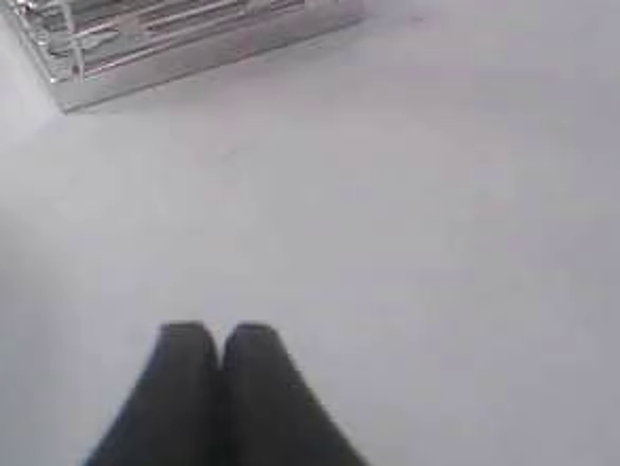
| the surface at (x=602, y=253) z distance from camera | 37.1 cm |
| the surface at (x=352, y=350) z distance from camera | 33.5 cm |
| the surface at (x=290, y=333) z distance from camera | 34.0 cm |
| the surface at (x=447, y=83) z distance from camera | 45.0 cm |
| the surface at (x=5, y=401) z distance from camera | 31.9 cm |
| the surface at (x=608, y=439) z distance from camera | 31.2 cm |
